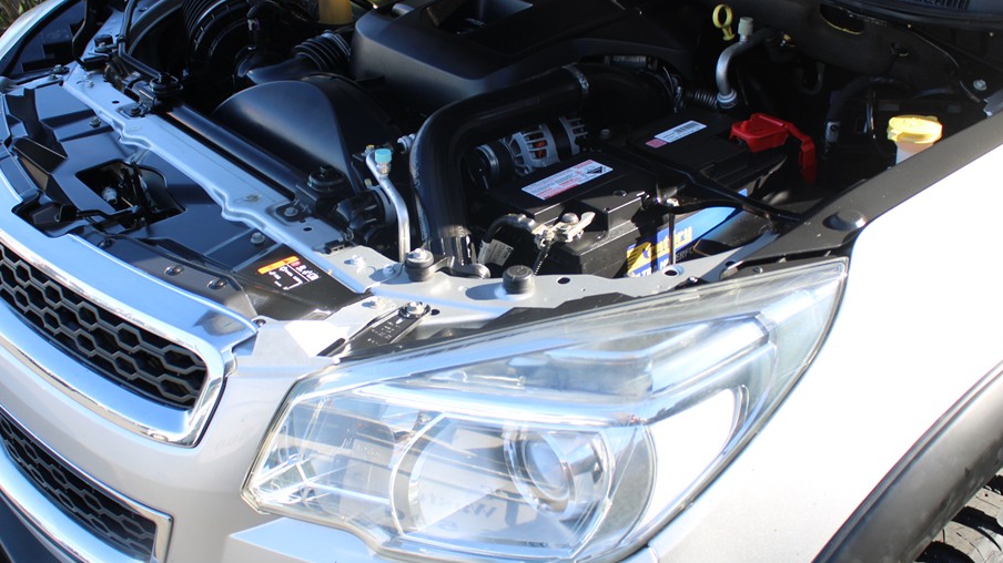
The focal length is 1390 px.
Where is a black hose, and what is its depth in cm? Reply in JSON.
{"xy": [500, 121], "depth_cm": 182.7}
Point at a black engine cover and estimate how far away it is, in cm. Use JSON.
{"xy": [516, 31], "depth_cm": 200.3}
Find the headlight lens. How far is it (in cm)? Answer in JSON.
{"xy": [546, 428], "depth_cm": 130.9}
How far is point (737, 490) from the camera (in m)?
1.298
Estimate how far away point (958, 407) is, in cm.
138.2
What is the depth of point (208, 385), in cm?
140.3
